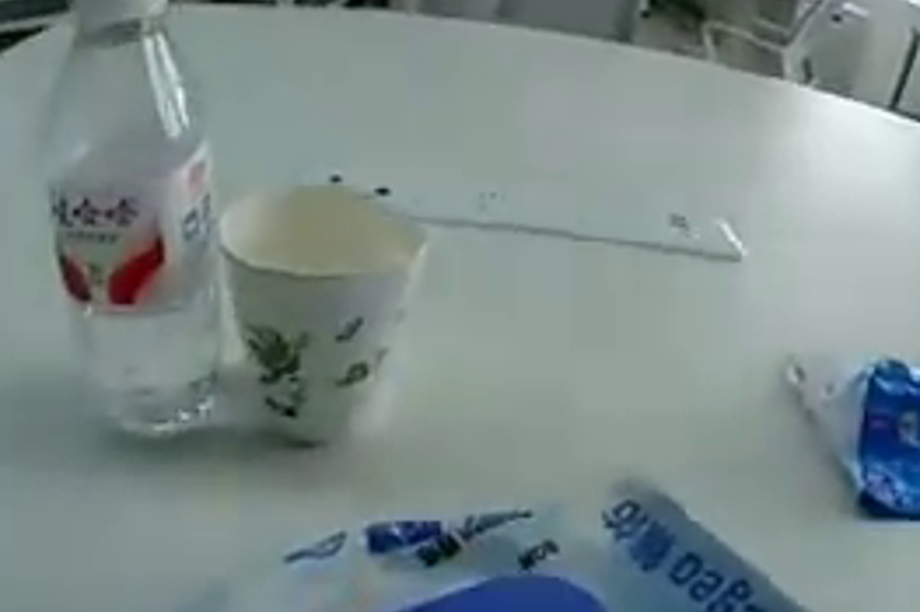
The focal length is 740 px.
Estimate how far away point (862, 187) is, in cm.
65.1
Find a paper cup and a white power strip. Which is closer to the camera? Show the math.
Paper cup: at (302, 372), depth ≈ 24.9 cm
White power strip: at (460, 208), depth ≈ 44.8 cm
Depths: 24.9 < 44.8
Closer: paper cup
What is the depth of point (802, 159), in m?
0.675
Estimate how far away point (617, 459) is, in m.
0.301
